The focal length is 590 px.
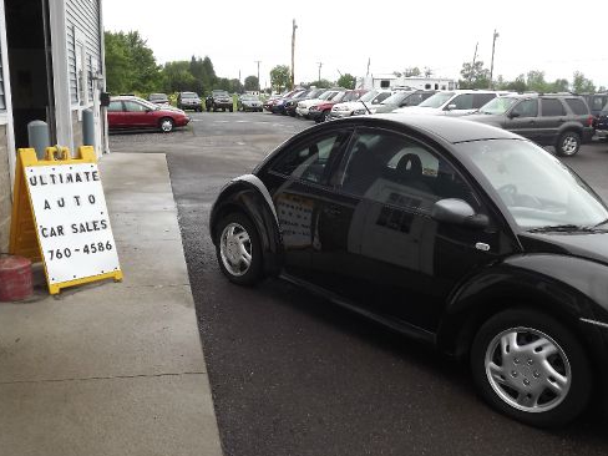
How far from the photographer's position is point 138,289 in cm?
516

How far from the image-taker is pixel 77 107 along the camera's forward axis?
1122 cm

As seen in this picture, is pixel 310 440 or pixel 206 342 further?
pixel 206 342

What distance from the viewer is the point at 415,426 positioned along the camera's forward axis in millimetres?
3227

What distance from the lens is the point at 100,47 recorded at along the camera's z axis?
15571 millimetres

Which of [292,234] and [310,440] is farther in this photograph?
[292,234]

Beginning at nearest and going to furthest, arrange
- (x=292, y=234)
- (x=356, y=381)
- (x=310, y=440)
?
(x=310, y=440), (x=356, y=381), (x=292, y=234)

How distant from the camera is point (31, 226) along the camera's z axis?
17.2 ft

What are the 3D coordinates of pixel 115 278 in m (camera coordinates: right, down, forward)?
(-1.73, 0.46, 5.35)

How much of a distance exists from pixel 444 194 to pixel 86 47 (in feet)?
35.9

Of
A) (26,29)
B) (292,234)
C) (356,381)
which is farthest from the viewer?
(26,29)

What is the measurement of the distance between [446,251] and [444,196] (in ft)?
1.18

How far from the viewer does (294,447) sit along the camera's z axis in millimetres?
2991

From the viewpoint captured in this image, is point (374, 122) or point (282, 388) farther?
point (374, 122)

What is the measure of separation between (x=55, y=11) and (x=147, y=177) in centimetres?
354

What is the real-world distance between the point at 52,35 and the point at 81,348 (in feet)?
22.5

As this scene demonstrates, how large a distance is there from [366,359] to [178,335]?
1.36 meters

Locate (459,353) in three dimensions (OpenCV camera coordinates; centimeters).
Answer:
(93, 75, 353)

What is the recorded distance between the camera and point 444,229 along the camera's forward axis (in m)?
3.58

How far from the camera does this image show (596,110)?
74.6 feet

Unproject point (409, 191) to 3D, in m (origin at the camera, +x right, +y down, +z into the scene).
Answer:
(0.69, -0.24, 3.88)

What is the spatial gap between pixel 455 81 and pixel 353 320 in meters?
40.7

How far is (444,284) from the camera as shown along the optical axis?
3568 millimetres
